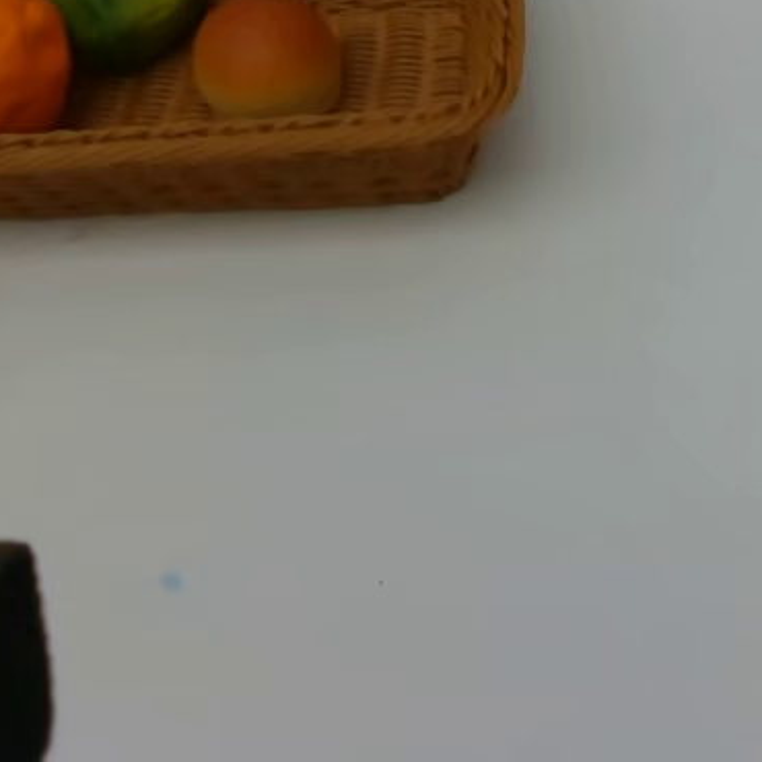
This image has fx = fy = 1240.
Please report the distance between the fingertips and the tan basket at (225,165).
roughly 413mm
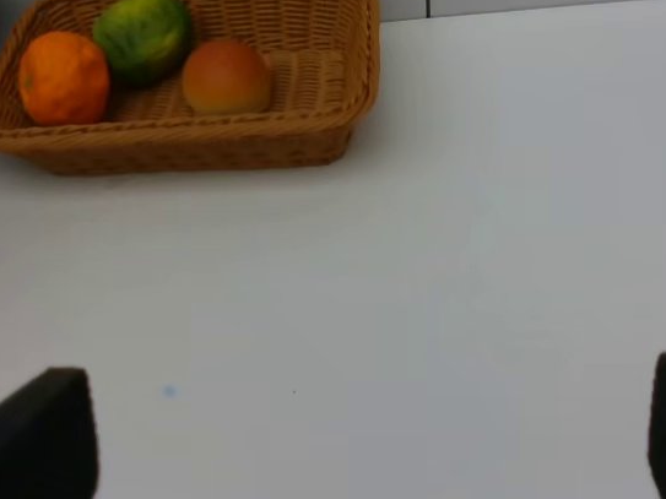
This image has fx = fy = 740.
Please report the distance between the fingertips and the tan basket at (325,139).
roughly 404mm
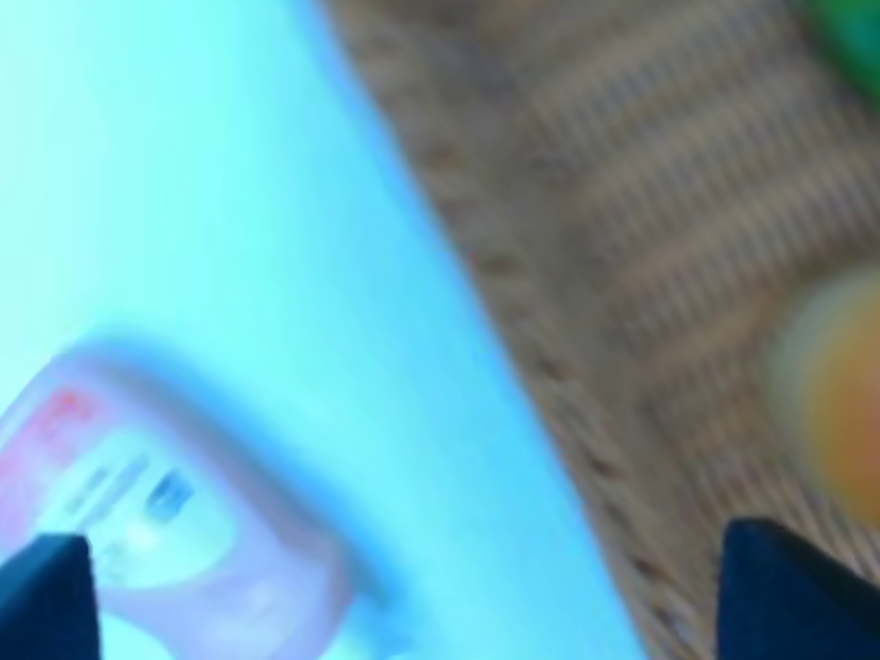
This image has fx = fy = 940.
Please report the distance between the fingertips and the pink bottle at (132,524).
roughly 131mm
